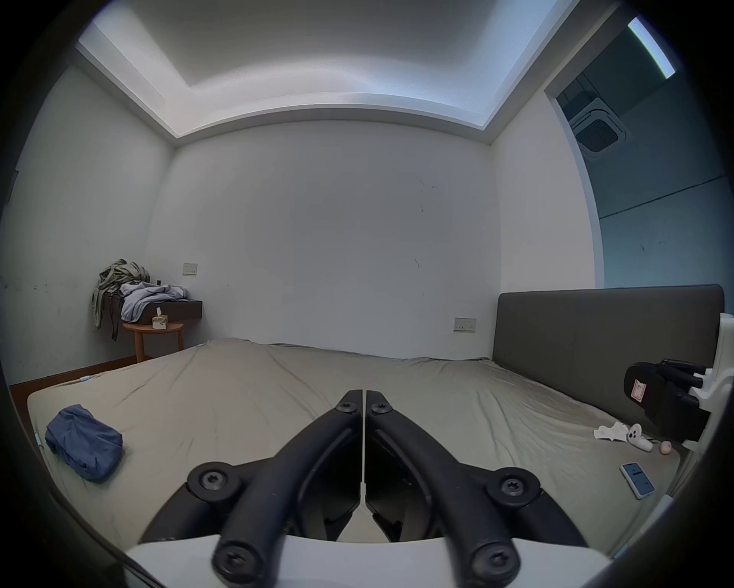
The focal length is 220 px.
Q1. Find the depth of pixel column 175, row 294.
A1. It's roughly 109 centimetres from the lens.

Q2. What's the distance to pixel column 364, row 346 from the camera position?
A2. 145 centimetres or so.

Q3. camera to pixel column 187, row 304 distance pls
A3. 122 centimetres or so.

